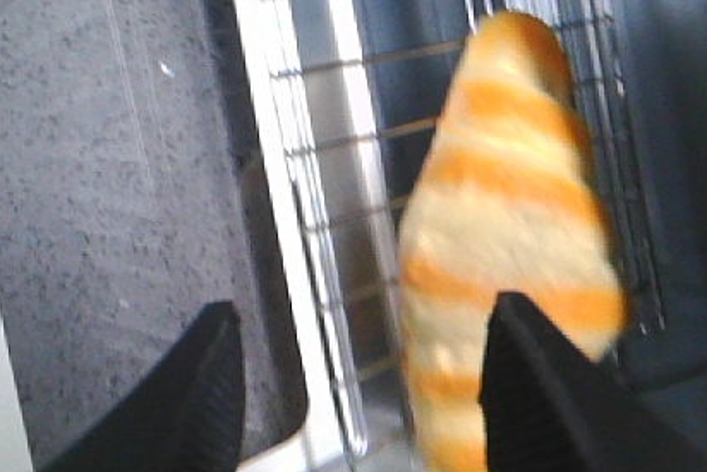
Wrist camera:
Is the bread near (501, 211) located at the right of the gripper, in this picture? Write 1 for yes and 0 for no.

1

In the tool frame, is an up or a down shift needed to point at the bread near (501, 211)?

down

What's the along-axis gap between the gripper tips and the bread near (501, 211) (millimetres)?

119 mm

